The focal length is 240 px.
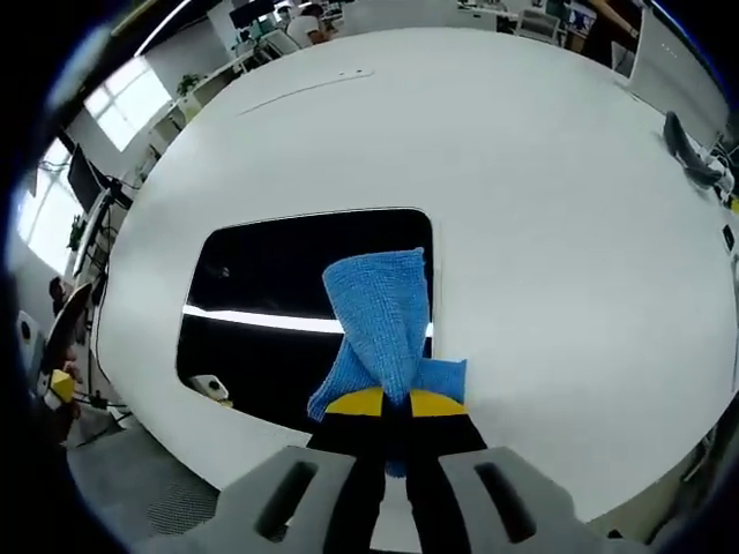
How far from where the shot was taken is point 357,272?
11.8 centimetres

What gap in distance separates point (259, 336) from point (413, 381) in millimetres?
114

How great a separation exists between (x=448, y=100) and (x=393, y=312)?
273 millimetres

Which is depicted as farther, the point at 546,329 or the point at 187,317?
the point at 187,317

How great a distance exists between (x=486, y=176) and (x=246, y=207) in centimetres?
22.8

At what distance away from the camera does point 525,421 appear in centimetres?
11.1

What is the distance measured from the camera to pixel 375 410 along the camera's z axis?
8.4 centimetres

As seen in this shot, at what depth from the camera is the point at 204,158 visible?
0.29m

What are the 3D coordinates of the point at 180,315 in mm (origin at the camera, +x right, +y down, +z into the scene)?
(-203, 35, 181)

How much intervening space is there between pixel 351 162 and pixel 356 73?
0.27 metres

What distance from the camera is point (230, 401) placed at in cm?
14.1

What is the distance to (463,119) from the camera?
0.21 meters

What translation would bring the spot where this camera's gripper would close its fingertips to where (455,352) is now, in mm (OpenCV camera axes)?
(32, -13, 6)

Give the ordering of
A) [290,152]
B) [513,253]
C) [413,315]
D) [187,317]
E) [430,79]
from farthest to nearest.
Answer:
[430,79] > [290,152] > [187,317] > [513,253] > [413,315]

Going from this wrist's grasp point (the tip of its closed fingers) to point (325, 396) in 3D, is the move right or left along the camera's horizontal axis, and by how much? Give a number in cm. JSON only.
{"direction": "left", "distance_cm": 4.2}

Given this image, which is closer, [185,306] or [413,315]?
[413,315]

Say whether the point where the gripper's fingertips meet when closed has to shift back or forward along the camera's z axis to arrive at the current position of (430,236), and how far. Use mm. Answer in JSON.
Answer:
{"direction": "forward", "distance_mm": 32}

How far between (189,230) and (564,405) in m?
0.40

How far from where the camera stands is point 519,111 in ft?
0.69

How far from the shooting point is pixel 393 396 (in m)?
0.10

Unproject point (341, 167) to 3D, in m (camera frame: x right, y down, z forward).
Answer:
(-0.038, -0.105, 0.205)

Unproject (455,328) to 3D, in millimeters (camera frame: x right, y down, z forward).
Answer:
(44, 28, 139)

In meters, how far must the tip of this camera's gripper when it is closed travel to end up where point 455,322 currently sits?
0.05

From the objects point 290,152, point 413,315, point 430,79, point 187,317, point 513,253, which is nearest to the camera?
point 413,315

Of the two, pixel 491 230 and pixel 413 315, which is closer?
pixel 413 315

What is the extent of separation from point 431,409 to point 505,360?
0.07 metres

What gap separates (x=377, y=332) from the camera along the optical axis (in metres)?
0.11
